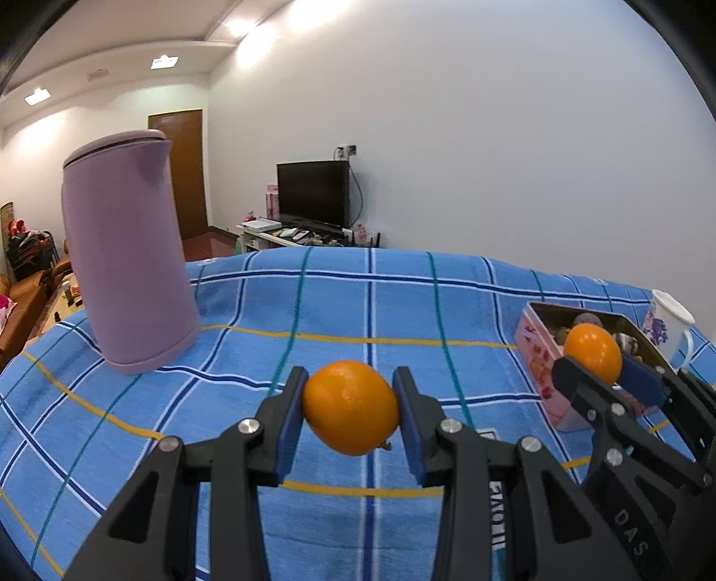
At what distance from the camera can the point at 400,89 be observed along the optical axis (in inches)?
47.19

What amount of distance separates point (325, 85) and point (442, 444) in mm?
2213

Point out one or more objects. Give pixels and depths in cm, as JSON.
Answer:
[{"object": "tall lilac kettle", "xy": [127, 268], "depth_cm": 18.2}]

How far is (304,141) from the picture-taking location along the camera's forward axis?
6.116ft

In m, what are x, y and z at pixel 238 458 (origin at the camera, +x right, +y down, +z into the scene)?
(-0.030, 0.041, 0.061)

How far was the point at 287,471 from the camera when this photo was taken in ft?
0.236

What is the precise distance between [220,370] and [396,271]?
0.221m

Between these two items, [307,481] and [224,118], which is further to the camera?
[224,118]

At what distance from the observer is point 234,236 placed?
333.3 centimetres

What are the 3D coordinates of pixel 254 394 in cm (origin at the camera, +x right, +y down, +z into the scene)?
(-7.8, 7.1, 20.4)

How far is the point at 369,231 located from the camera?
1.705 m

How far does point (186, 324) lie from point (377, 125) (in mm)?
1636

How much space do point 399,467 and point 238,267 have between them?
0.969 ft

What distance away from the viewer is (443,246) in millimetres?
1415

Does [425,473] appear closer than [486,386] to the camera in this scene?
Yes

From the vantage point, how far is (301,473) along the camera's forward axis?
0.149 metres

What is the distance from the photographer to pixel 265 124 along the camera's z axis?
2128 mm

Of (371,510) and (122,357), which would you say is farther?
(122,357)
